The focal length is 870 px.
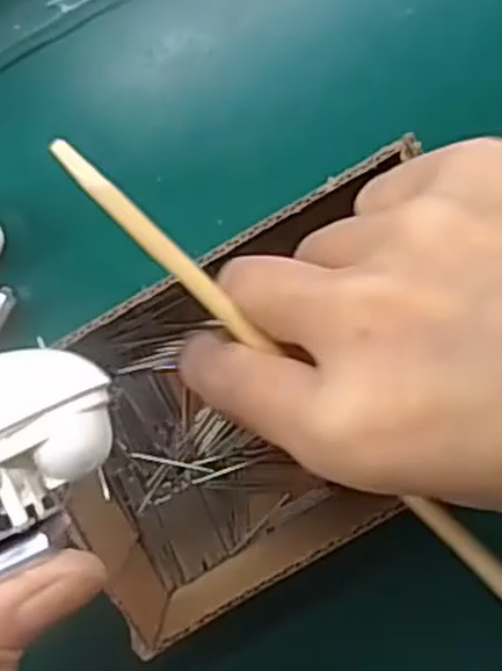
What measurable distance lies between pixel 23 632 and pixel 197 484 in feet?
0.300

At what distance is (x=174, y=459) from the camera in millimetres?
252

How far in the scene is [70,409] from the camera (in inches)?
6.34

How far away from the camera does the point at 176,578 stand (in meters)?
0.253

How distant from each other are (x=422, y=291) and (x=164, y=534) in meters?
0.123

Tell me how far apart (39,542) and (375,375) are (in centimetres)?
7.0

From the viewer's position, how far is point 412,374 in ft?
0.527

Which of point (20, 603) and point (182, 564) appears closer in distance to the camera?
point (20, 603)

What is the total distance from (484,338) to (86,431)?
0.075 metres

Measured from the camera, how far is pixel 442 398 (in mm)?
160

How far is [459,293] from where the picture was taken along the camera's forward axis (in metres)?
0.163

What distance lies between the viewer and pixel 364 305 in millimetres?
165

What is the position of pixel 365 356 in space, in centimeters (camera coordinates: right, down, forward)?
(2.2, 0.4, 16.4)

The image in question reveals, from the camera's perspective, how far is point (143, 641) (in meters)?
0.222

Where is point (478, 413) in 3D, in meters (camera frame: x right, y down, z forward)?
(0.041, 0.014, 0.159)

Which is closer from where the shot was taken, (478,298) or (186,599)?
(478,298)

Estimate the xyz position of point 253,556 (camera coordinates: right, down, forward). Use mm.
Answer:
(1, 64, 255)

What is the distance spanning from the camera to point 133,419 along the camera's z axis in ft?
0.825

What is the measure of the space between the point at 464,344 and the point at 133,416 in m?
0.119
